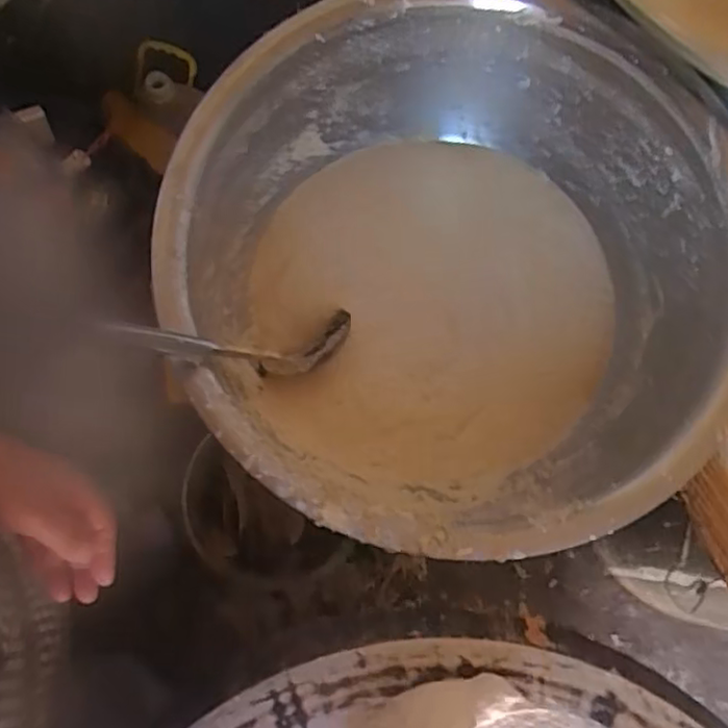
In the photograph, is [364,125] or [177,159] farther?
[364,125]

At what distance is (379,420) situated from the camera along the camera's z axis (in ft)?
2.364

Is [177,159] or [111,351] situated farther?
[111,351]

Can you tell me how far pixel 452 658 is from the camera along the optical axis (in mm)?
497

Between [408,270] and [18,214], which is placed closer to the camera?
[408,270]

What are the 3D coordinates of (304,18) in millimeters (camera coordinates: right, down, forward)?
(-58, -333, 654)

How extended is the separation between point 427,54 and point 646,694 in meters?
0.640

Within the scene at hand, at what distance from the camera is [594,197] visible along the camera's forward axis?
2.618ft

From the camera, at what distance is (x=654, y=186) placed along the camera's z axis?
73.1cm

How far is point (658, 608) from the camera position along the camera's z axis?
1.193m

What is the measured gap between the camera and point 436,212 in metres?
0.835

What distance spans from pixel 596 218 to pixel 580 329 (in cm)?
14.0

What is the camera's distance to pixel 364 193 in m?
0.826

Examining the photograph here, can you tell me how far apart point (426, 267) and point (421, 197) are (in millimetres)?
89

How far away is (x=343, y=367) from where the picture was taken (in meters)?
0.746

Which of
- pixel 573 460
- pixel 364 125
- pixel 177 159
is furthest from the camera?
pixel 364 125

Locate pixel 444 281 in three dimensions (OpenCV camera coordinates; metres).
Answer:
(0.096, -0.099, 0.819)

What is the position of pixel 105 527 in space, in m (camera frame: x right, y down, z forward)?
(-0.169, 0.107, 0.432)

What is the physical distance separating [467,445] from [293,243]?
1.016 ft

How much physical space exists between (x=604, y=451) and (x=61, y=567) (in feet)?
1.661

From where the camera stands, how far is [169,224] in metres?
0.616

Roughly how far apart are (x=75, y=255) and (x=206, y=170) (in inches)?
17.19

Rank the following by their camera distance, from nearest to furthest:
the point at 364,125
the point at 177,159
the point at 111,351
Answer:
1. the point at 177,159
2. the point at 364,125
3. the point at 111,351
